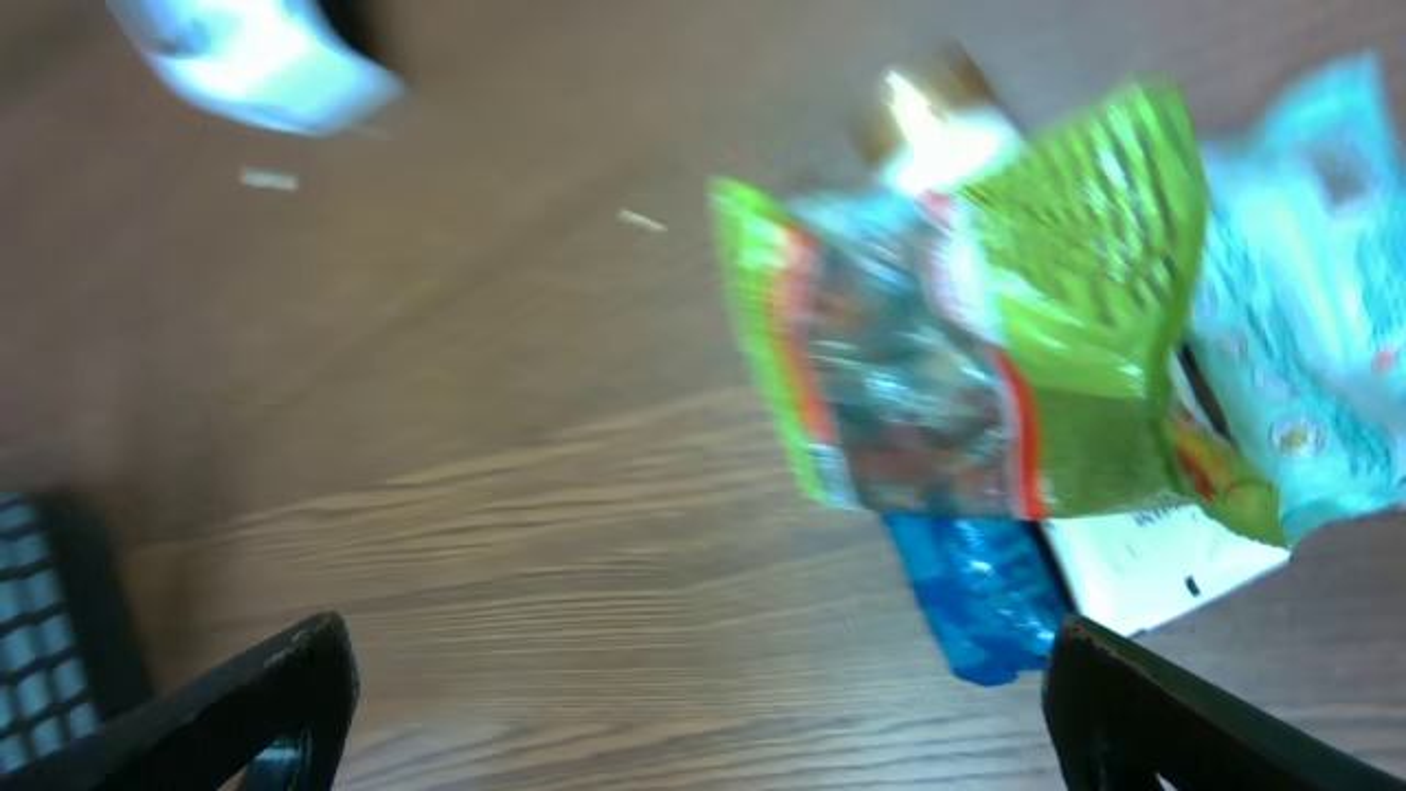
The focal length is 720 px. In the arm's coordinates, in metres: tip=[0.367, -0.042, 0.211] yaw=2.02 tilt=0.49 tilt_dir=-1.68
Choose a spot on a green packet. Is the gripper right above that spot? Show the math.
Green packet: at (958, 319)
Spot straight below the gripper: (898, 416)
Gap right in the image ~ 0.019 m
Gap up in the image ~ 0.035 m
Image right, in the arm's axes = (cos(yaw), sin(yaw)) = (cos(2.02), sin(2.02)) = (-0.434, 0.901)
Image up, in the arm's axes = (-sin(yaw), cos(yaw)) = (-0.901, -0.434)
Move = gap right * image right + gap up * image up = 0.019 * (-0.434, 0.901) + 0.035 * (-0.901, -0.434) = (-0.040, 0.002) m
Target = tip + move = (0.367, -0.042) + (-0.040, 0.002) = (0.327, -0.040) m
Distance to move = sqrt((-0.040)**2 + 0.002**2) = 0.040 m
Lined up (within 0.02 m)? 0.040 >= 0.02, so no
